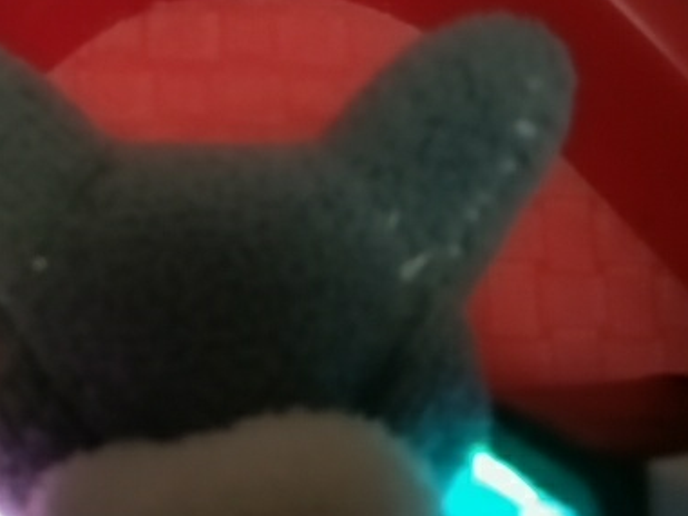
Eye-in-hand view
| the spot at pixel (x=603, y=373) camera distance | 3.0 in |
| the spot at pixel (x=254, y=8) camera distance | 2.7 in |
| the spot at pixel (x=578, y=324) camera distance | 3.0 in |
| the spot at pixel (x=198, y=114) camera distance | 2.6 in |
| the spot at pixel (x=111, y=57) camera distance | 2.5 in |
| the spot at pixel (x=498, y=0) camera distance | 2.7 in |
